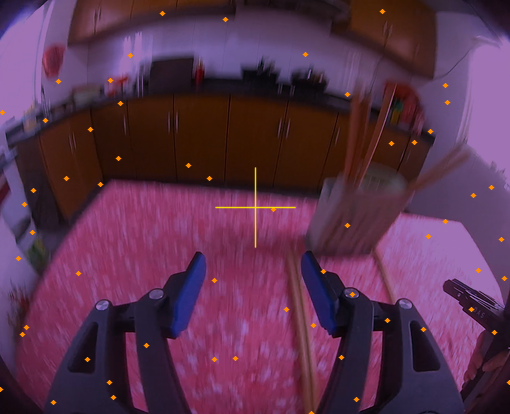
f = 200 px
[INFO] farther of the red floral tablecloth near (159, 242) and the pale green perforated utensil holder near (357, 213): The red floral tablecloth.
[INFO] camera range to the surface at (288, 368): 163 millimeters.
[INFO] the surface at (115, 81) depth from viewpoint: 1204 millimeters.
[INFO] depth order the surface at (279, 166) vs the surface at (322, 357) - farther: The surface at (279, 166).
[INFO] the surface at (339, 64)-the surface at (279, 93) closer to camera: The surface at (279, 93).
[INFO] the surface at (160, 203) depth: 354 millimeters.
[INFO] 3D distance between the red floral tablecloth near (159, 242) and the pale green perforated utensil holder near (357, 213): 293 millimeters.
